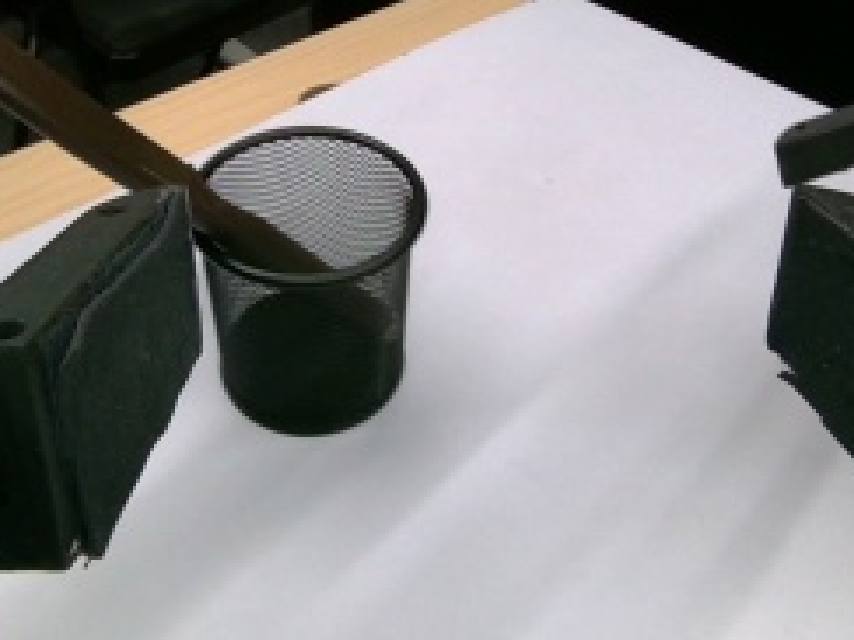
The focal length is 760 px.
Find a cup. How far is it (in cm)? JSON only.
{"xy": [309, 326], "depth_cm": 27.6}
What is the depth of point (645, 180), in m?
0.476
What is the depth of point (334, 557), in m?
0.284
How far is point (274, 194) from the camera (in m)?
0.320
